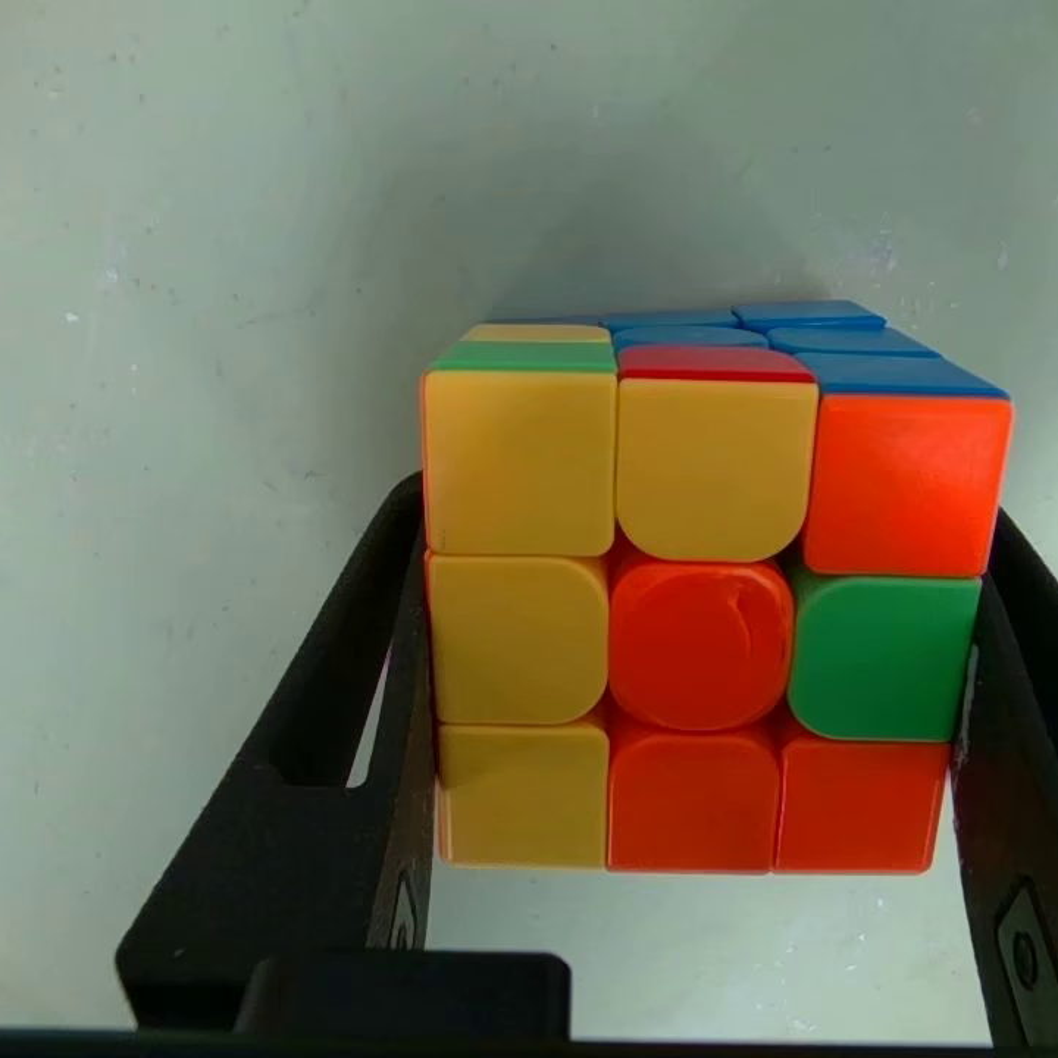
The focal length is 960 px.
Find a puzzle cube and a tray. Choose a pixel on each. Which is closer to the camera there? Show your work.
Puzzle cube: at (713, 401), depth ≈ 9.6 cm
Tray: at (60, 299), depth ≈ 13.6 cm
Comparison: 9.6 < 13.6
Closer: puzzle cube
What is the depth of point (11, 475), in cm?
14.3
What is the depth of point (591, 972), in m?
0.179
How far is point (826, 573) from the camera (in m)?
0.103
